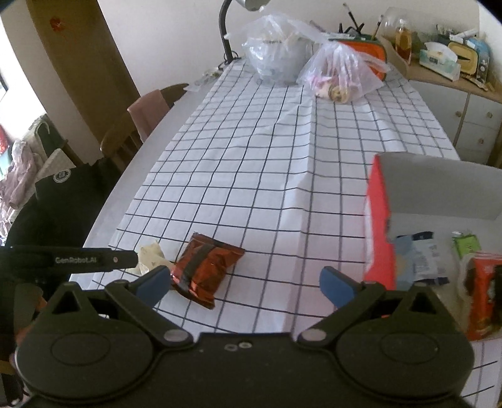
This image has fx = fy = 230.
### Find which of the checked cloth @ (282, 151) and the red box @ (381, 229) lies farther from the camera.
The checked cloth

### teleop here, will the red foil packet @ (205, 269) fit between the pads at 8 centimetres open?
Yep

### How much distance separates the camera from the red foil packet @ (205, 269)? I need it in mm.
Approximately 275 millimetres

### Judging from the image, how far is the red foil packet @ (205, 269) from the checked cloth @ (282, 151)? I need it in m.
Approximately 0.276 metres

